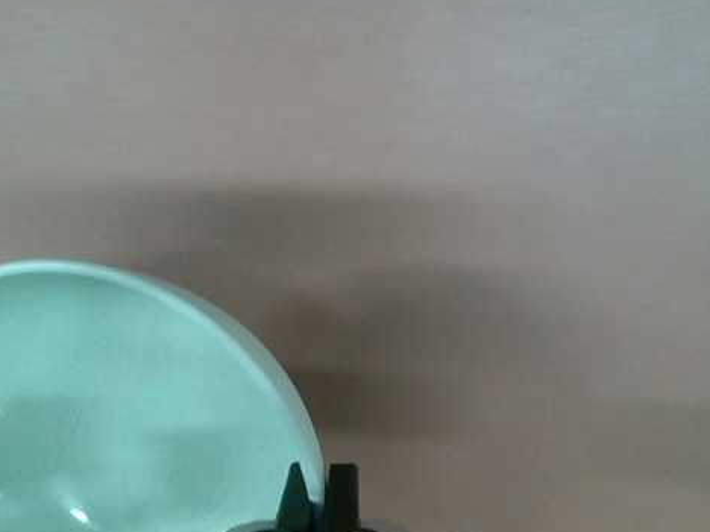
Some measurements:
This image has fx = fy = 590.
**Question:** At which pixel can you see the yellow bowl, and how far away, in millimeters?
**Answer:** There isn't a yellow bowl in this view.

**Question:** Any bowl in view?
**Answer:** yep

